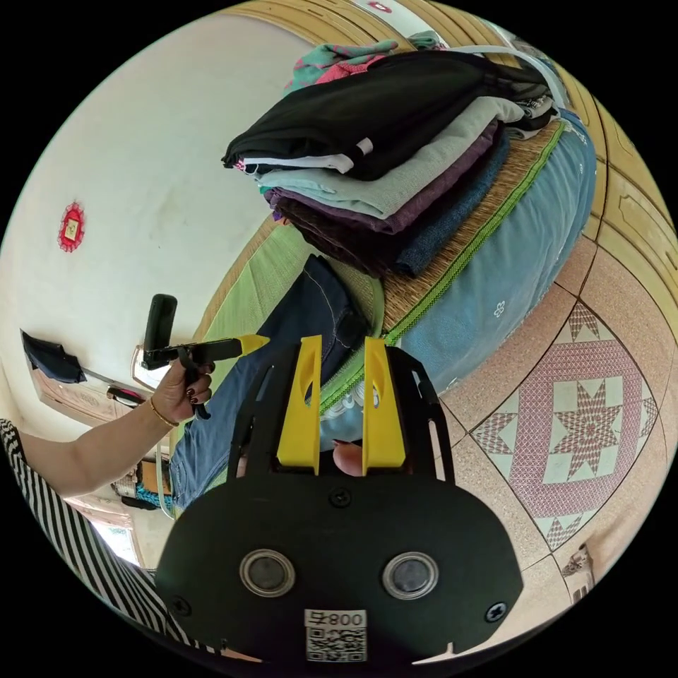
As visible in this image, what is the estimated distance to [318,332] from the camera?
0.302 metres

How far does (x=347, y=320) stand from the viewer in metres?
0.237

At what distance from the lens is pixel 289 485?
4.7cm

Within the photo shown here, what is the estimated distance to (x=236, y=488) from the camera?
0.044 metres

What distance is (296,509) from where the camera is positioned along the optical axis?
4.1 cm

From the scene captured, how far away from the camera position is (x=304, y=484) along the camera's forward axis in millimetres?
47

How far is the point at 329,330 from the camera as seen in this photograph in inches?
11.13
